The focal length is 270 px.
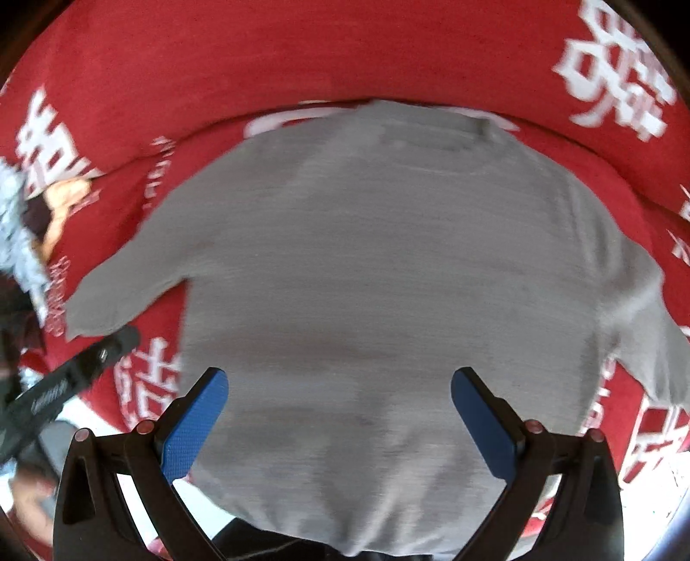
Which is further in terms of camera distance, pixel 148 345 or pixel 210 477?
pixel 148 345

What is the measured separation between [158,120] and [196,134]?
0.077 metres

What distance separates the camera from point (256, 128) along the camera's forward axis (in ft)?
0.976

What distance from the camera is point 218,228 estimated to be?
0.257 metres

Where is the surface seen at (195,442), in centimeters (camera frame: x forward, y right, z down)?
(7.5, -5.3, 5.4)

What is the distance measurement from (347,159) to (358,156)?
11 millimetres

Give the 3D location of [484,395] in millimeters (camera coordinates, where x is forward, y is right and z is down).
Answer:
(81, 53, 37)

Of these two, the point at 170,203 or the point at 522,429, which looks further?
the point at 170,203

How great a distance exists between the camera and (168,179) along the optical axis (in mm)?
347

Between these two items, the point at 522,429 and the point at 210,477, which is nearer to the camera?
the point at 522,429

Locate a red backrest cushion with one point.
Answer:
(345,52)

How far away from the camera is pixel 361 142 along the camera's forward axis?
0.754ft

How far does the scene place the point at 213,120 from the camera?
305mm

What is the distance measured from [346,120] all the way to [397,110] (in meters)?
0.057

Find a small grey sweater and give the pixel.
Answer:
(388, 268)

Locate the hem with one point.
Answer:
[388, 535]

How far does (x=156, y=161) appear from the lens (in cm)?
37.6

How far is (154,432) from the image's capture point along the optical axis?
0.200 ft

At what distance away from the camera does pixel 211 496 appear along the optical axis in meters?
0.208

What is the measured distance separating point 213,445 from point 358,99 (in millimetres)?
425
